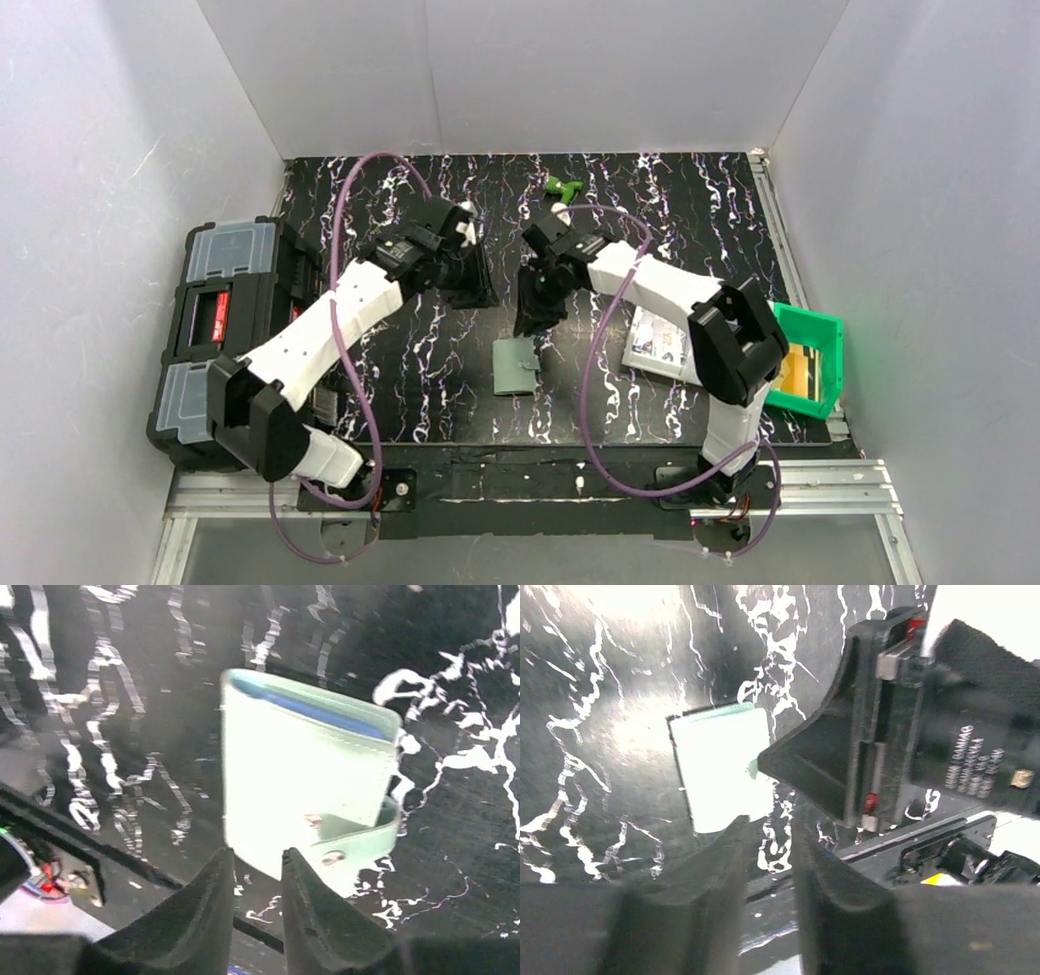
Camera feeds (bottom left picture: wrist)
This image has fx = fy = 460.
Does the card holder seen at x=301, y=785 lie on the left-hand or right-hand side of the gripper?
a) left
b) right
b
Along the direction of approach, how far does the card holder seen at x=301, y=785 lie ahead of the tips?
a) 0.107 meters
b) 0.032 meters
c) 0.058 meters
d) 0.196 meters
c
